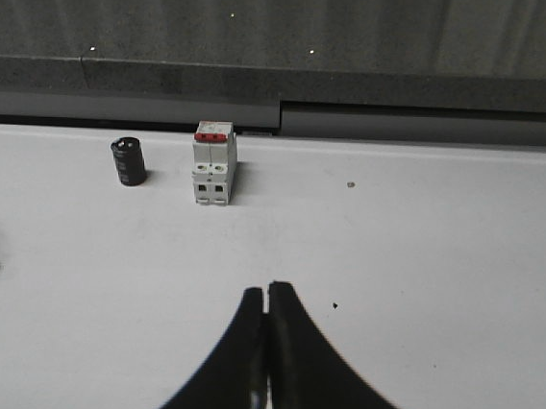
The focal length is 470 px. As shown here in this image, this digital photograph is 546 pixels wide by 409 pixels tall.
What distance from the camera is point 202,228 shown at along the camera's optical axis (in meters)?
0.47

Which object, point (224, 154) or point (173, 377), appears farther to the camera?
point (224, 154)

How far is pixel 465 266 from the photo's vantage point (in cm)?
43.4

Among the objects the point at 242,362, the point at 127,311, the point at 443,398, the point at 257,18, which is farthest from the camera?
the point at 257,18

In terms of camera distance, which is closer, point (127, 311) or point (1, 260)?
point (127, 311)

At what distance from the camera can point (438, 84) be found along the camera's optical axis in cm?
51.9

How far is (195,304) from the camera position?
1.305 feet

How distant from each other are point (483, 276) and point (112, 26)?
52.4 centimetres

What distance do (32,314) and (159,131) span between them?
11.67 inches

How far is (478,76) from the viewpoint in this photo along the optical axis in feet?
1.68

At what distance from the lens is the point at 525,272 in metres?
0.43

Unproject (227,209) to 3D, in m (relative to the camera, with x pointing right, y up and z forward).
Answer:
(-0.048, -0.005, 0.492)

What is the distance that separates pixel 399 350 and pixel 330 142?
0.29 m

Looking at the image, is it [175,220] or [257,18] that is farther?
[257,18]

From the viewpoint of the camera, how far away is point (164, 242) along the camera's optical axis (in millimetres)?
454

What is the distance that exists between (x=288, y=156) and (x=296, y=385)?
49.8 cm

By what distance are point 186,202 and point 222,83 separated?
14.6cm

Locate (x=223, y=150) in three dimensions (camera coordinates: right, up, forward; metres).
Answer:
(-0.049, 0.054, 0.468)

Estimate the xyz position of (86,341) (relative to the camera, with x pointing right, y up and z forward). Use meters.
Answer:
(-0.144, -0.106, 0.370)

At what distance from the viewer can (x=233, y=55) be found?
54.7 cm

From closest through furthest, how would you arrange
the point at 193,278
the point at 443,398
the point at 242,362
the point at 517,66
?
the point at 242,362, the point at 443,398, the point at 193,278, the point at 517,66

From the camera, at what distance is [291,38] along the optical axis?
0.59 metres

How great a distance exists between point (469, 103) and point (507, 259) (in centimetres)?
18.6
